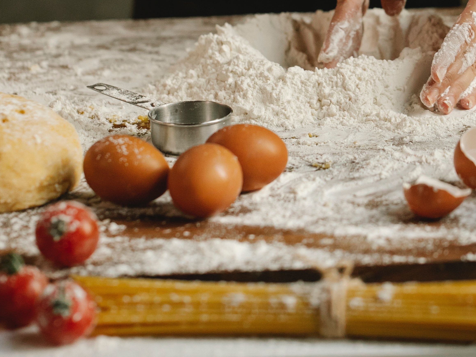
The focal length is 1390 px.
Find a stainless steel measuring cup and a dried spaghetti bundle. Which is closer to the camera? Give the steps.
Stainless steel measuring cup: pixel (174, 118), depth ≈ 95.6 cm
Dried spaghetti bundle: pixel (332, 311), depth ≈ 72.4 cm
Comparison: 72.4 < 95.6
Answer: dried spaghetti bundle
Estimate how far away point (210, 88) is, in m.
1.016
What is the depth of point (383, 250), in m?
0.782
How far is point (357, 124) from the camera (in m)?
0.968
